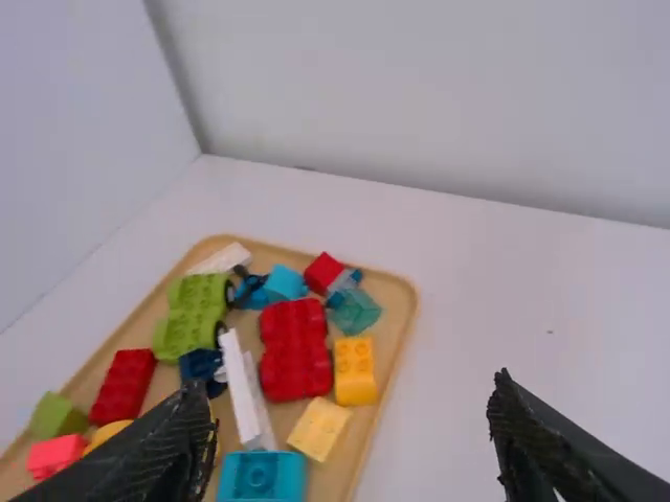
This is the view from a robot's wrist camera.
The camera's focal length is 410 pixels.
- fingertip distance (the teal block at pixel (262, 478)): 229 millimeters
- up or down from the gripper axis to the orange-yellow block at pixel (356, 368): down
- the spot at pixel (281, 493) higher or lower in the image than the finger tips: lower
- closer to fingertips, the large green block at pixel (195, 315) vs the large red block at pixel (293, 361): the large red block
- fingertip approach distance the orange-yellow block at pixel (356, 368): 193 millimeters
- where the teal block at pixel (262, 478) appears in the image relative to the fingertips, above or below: below
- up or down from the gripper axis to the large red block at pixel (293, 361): down
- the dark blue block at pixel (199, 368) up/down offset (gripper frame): down: 158 millimeters
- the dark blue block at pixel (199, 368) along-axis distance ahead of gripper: 189 millimeters
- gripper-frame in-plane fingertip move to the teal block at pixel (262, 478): left: 57 millimeters / down: 190 millimeters
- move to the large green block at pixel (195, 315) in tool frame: left: 141 millimeters / down: 148 millimeters / forward: 250 millimeters
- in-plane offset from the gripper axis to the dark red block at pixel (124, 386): left: 185 millimeters / down: 176 millimeters
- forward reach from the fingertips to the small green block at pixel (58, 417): 158 millimeters
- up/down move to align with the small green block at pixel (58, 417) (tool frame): down: 181 millimeters
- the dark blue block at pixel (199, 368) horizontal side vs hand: left
